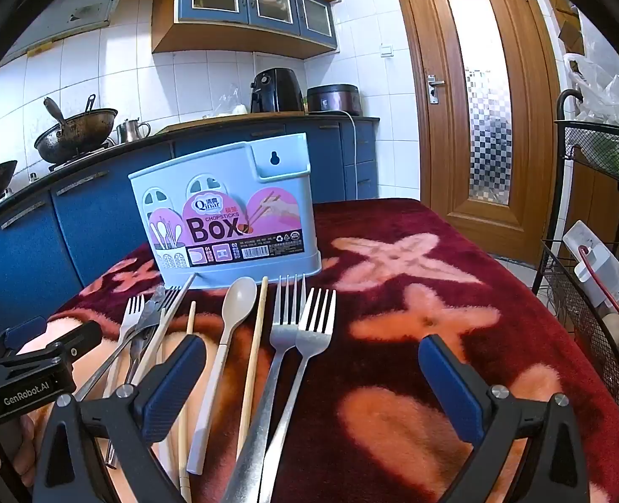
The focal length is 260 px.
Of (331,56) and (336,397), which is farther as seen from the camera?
(331,56)

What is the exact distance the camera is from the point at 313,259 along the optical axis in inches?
10.42

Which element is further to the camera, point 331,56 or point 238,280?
point 331,56

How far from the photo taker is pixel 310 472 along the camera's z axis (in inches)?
3.30

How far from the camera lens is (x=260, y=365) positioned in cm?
15.0

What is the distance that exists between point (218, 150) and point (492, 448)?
25.3cm

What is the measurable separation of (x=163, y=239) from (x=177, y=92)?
3.898ft

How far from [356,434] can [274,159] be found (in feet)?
0.86

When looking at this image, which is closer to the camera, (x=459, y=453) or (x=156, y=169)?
(x=459, y=453)

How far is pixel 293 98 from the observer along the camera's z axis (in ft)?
3.73

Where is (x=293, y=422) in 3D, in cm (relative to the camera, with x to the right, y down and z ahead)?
(-0.8, 8.7, 11.1)

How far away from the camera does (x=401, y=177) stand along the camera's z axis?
1.50 metres

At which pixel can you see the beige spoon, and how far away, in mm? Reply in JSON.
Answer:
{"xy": [237, 303], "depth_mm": 201}

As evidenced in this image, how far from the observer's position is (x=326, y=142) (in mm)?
1147

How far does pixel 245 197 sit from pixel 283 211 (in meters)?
0.04

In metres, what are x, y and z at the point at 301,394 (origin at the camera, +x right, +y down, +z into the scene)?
(-0.004, 0.079, 0.127)

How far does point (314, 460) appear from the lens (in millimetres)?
90

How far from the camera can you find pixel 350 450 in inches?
3.63
